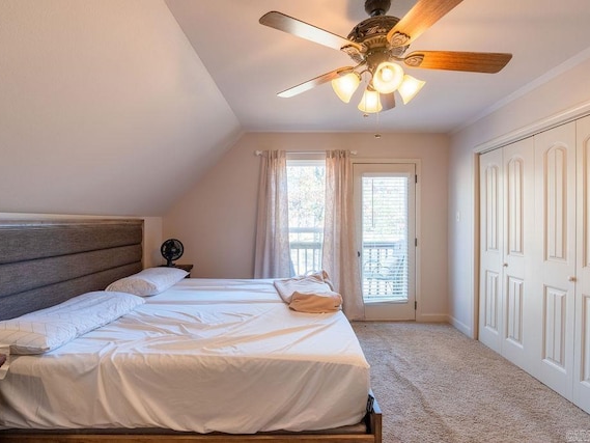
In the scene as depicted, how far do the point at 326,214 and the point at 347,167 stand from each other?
2.13ft

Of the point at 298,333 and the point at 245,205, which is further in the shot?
the point at 245,205

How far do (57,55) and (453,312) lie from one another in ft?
14.2

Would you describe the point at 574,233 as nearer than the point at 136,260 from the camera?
Yes

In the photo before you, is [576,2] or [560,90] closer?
[576,2]

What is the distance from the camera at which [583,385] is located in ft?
6.78

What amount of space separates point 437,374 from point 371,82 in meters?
2.42

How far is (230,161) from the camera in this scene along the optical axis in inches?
152

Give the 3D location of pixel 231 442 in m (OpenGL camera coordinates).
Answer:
(-0.30, -1.05, -1.42)

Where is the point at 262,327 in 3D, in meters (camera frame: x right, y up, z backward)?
(-0.20, -0.66, -1.86)

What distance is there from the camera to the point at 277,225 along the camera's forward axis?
3695mm

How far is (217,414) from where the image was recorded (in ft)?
4.76

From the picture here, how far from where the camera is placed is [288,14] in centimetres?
165

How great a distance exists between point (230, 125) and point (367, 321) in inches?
115

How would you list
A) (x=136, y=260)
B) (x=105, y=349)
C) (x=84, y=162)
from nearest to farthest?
(x=105, y=349), (x=84, y=162), (x=136, y=260)

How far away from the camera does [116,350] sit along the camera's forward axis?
1.52 meters

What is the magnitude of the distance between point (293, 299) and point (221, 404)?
93cm

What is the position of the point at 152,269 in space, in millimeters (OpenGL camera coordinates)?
(-1452, -489, -3065)

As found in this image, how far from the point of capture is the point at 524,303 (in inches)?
104

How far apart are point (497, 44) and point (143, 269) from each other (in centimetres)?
384

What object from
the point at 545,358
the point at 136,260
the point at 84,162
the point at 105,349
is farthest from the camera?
the point at 136,260

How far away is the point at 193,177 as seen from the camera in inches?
142

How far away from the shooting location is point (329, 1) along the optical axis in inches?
60.4
